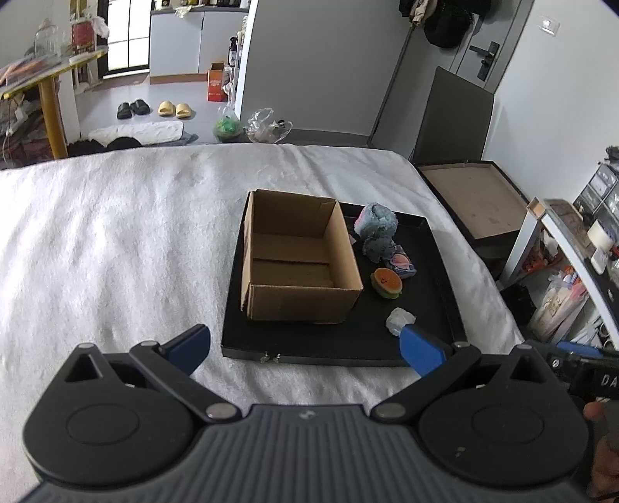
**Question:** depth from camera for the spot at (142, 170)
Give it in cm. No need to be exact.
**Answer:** 60cm

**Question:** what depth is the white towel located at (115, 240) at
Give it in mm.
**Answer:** 453mm

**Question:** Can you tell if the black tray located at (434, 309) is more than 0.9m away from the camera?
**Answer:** no

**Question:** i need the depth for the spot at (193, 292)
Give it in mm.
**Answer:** 422mm

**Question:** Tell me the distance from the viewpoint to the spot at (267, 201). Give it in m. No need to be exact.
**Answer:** 0.47m

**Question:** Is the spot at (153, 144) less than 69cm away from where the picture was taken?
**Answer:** no

